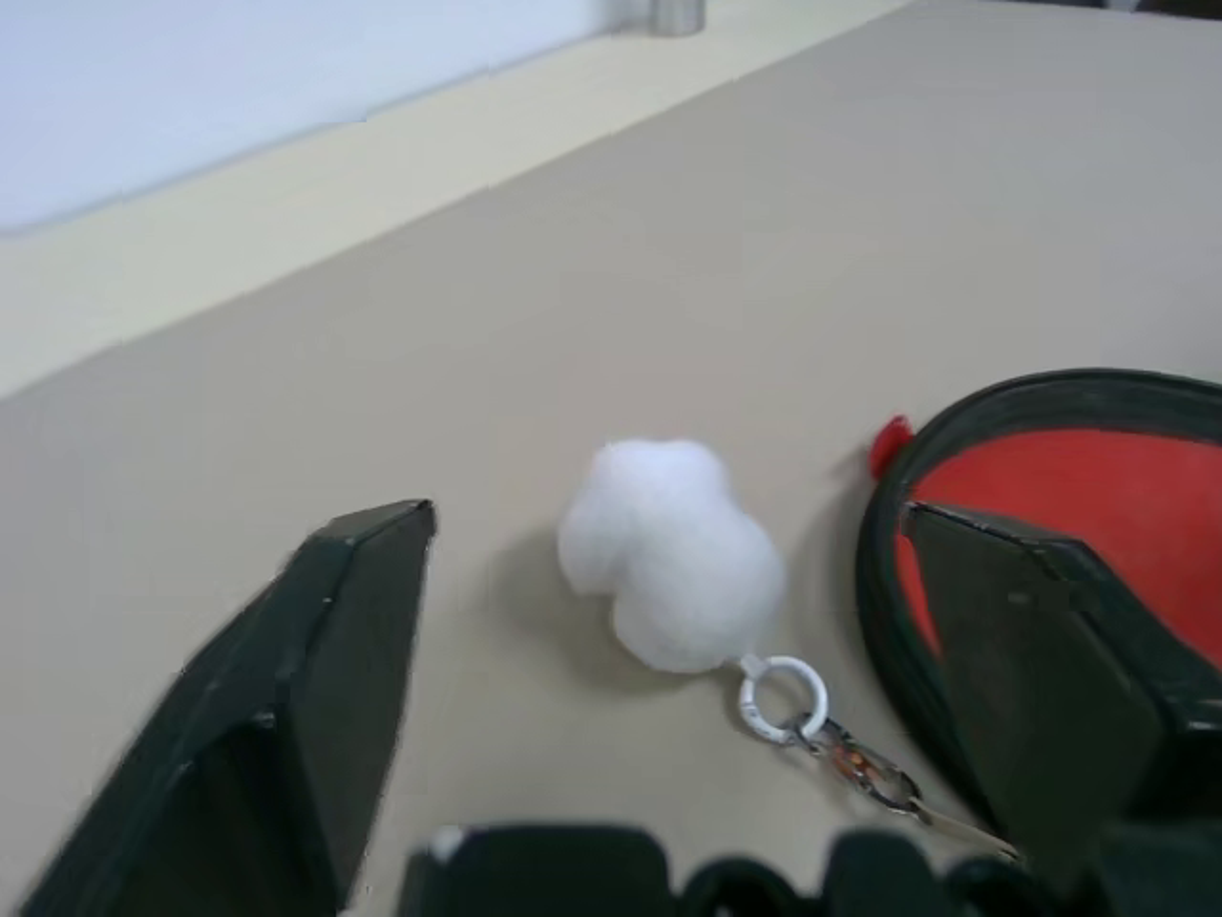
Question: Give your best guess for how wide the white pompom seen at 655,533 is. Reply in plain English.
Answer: roughly 4.0 centimeters

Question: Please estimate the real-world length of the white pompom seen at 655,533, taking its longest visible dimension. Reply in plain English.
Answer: around 6.3 centimeters

